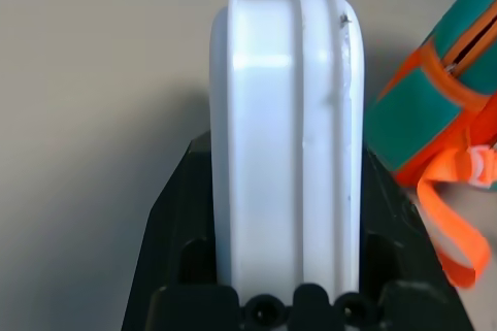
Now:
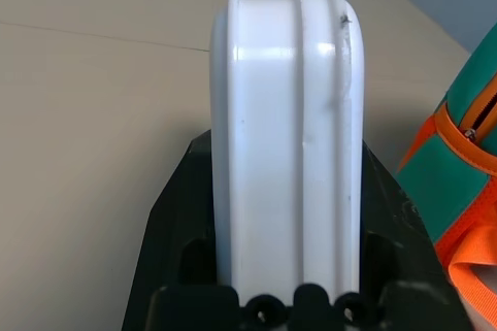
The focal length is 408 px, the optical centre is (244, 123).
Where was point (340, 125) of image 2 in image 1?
moved
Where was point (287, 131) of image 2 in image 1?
moved
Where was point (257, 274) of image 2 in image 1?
moved
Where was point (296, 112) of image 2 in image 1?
moved
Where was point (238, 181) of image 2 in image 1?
moved
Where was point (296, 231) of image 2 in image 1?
moved
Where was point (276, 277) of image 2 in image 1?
moved
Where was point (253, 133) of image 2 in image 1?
moved
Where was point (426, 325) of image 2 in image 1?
on the gripper
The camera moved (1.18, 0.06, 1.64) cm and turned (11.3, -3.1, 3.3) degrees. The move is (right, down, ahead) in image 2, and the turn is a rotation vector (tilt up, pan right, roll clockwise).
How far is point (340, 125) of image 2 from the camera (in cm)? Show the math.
Same point in image 1: it moved, so can't triangulate
Depth by eye ≈ 7.6 cm
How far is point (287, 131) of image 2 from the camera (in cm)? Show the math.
Same point in image 1: it moved, so can't triangulate
Depth by eye ≈ 7.7 cm
